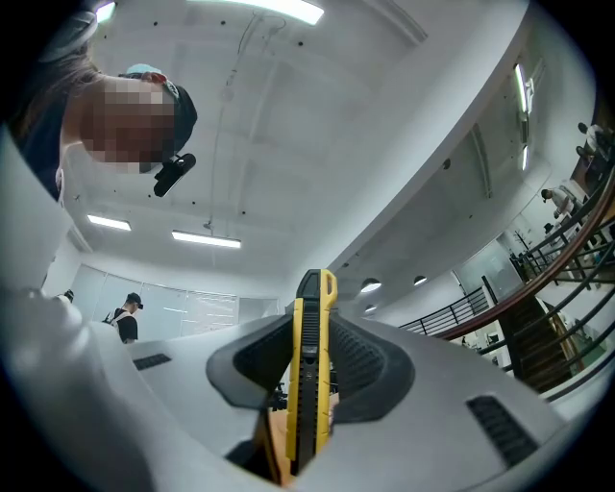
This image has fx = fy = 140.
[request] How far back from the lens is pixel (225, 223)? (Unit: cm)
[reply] approx. 302.7 cm
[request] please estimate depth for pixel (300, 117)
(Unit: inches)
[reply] approx. 71.4 in
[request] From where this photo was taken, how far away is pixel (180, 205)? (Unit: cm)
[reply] approx. 245.6 cm
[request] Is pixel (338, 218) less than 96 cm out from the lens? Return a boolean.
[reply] false
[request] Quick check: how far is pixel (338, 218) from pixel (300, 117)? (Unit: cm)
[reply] approx. 169.0 cm
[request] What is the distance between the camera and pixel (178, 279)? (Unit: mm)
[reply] approx. 2566 mm
